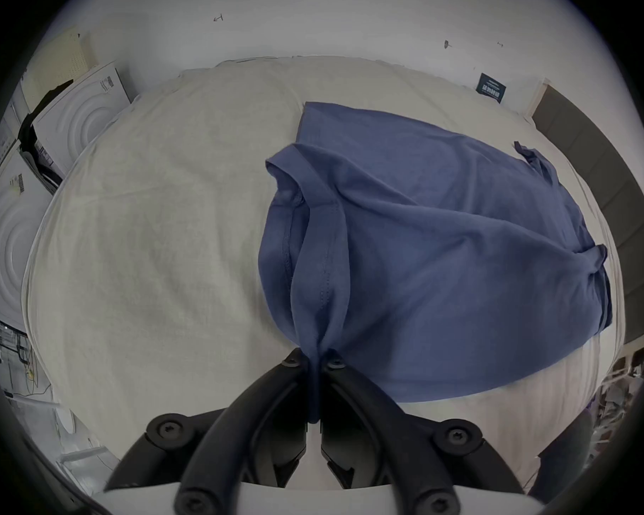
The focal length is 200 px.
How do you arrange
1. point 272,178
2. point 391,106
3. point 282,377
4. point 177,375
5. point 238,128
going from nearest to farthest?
point 282,377 → point 177,375 → point 272,178 → point 238,128 → point 391,106

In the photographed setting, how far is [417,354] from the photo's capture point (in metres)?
0.118

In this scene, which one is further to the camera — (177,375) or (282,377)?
(177,375)

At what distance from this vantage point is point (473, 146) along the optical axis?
8.16 inches

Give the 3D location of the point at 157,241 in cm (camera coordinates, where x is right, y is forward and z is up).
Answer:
(-14.8, 14.2, 1.6)

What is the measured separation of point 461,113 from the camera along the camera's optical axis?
28.9cm

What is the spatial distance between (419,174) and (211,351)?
0.236 m

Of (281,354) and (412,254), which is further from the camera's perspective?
(412,254)

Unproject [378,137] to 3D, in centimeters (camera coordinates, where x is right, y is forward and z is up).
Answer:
(6.4, 20.0, 13.7)

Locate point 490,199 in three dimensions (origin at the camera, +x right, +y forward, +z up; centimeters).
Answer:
(19.1, 17.1, 6.6)

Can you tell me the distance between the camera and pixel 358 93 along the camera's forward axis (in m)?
0.270

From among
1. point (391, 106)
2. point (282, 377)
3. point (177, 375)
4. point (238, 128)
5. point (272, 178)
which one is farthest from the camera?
point (391, 106)

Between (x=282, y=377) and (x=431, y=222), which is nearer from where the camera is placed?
(x=282, y=377)

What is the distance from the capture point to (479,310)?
0.128 metres

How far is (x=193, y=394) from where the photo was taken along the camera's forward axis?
0.096 m

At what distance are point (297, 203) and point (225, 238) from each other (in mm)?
61

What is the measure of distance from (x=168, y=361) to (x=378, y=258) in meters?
0.170

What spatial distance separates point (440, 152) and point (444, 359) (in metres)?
0.223

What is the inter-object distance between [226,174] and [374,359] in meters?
0.204

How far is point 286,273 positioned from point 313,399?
75 mm

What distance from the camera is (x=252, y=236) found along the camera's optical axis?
145 mm

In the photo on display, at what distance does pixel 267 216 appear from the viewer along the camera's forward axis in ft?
0.485

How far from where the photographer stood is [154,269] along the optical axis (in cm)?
13.1
